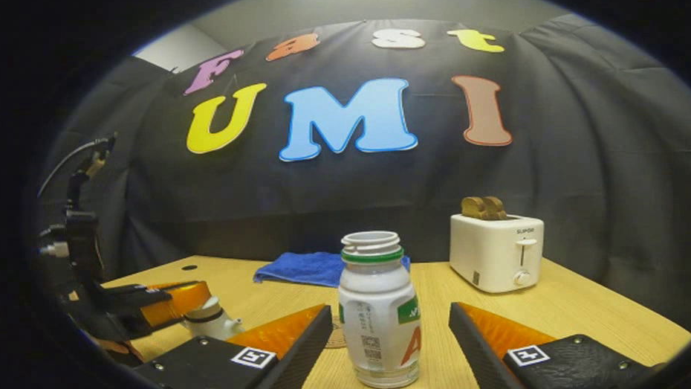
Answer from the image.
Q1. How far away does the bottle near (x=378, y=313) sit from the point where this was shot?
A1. 13.3 cm.

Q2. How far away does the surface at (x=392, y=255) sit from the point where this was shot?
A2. 14.3 cm.

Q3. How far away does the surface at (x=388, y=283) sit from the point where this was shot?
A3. 13.8 cm.

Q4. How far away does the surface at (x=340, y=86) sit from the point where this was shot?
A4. 62.1 cm.

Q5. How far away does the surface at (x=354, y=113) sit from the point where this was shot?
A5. 60.4 cm.

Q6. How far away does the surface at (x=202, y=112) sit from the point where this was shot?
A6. 72.4 cm.

